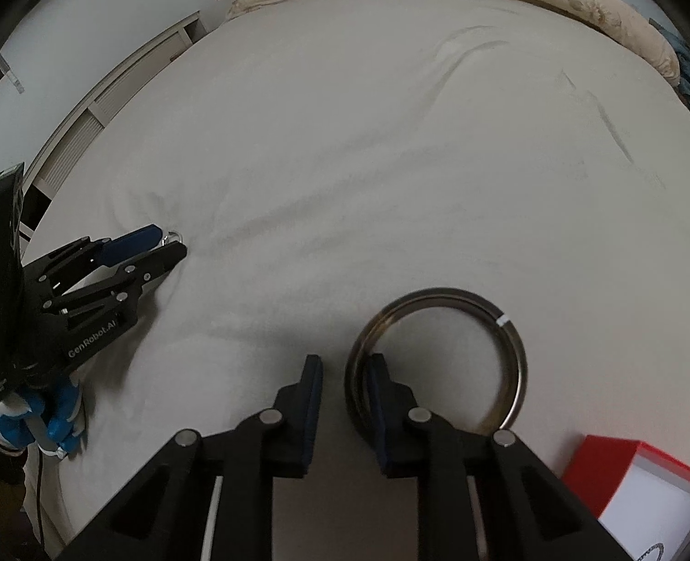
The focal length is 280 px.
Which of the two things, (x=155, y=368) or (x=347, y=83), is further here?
(x=347, y=83)

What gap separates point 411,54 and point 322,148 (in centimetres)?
17.7

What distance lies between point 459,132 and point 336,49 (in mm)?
221

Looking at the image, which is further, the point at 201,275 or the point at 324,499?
the point at 201,275

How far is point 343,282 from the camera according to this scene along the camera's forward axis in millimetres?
124

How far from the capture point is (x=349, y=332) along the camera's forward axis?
11.4 centimetres

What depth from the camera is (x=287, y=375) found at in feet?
0.367

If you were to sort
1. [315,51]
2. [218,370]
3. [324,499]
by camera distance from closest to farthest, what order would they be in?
[324,499] → [218,370] → [315,51]

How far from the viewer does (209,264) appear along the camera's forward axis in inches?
5.72

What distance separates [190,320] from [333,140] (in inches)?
5.45

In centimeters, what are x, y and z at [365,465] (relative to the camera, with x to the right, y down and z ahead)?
(0.8, 7.1, 9.1)

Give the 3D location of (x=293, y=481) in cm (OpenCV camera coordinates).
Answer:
(-2.1, 8.2, 9.2)

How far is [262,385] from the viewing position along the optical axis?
0.368ft

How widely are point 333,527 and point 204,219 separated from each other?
0.182m

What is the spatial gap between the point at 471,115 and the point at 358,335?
16.5cm

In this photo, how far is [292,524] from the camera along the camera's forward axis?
0.274 ft

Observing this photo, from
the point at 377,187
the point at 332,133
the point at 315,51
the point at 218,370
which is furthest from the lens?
the point at 315,51

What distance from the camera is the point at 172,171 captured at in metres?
0.202

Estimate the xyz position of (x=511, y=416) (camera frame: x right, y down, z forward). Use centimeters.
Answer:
(6.4, 5.2, 8.5)

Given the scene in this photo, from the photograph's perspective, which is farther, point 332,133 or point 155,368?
point 332,133

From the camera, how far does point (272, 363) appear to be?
4.55 inches

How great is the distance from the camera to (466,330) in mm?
104

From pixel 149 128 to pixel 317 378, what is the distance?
418 mm
